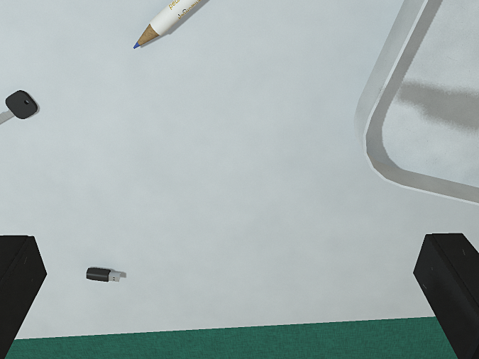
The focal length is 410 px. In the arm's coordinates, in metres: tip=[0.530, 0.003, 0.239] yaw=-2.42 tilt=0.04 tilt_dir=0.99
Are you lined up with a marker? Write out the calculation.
Marker: pixel (174, 12)
Where the gripper would land: (239, 27)
Offset right in the image ≈ -0.048 m
Offset up in the image ≈ 0.014 m
Image right, in the arm's axes = (cos(yaw), sin(yaw)) = (cos(-2.42), sin(-2.42)) = (-0.751, -0.661)
Image up, in the arm's axes = (-sin(yaw), cos(yaw)) = (0.661, -0.751)
Move = offset right × image right + offset up × image up = -0.048 × (-0.751, -0.661) + 0.014 × (0.661, -0.751) = (0.045, 0.021) m
New position = tip + move = (0.530, 0.003) + (0.045, 0.021) = (0.575, 0.024) m
Length of the move = √(0.045² + 0.021²) = 0.050 m
Lined up (within 0.02 m)? 0.050 ≥ 0.02, so no
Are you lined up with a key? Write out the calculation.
Key: pixel (15, 108)
Where the gripper would land: (239, 27)
Offset right in the image ≈ -0.195 m
Offset up in the image ≈ -0.068 m
Image right, in the arm's axes = (cos(yaw), sin(yaw)) = (cos(-2.42), sin(-2.42)) = (-0.751, -0.661)
Image up, in the arm's axes = (-sin(yaw), cos(yaw)) = (0.661, -0.751)
Move = offset right × image right + offset up × image up = -0.195 × (-0.751, -0.661) + (-0.068) × (0.661, -0.751) = (0.101, 0.180) m
New position = tip + move = (0.530, 0.003) + (0.101, 0.180) = (0.631, 0.183) m
Length of the move = √(0.101² + 0.180²) = 0.206 m
Lined up (within 0.02 m)? 0.206 ≥ 0.02, so no
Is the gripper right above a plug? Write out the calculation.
Plug: pixel (102, 274)
Where the gripper would land: (239, 27)
Offset right in the image ≈ -0.150 m
Offset up in the image ≈ -0.264 m
Image right, in the arm's axes = (cos(yaw), sin(yaw)) = (cos(-2.42), sin(-2.42)) = (-0.751, -0.661)
Image up, in the arm's axes = (-sin(yaw), cos(yaw)) = (0.661, -0.751)
Move = offset right × image right + offset up × image up = -0.150 × (-0.751, -0.661) + (-0.264) × (0.661, -0.751) = (-0.062, 0.297) m
New position = tip + move = (0.530, 0.003) + (-0.062, 0.297) = (0.468, 0.300) m
Length of the move = √((-0.062)² + 0.297²) = 0.303 m
Lined up (within 0.02 m)? 0.303 ≥ 0.02, so no
